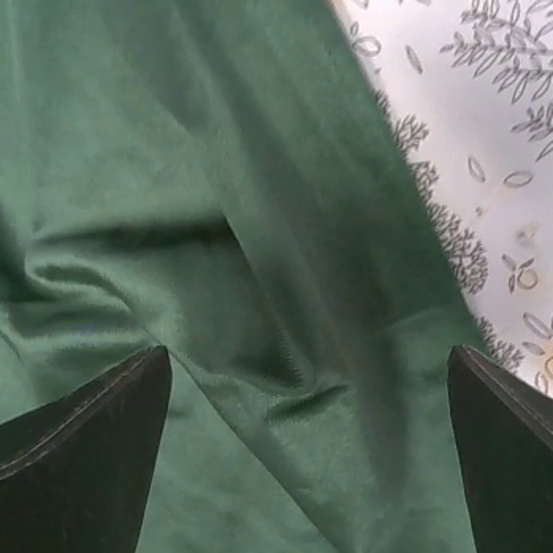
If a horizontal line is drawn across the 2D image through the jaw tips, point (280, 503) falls below it.
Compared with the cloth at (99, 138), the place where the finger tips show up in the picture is lower.
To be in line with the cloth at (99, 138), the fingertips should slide 80 mm to the left.
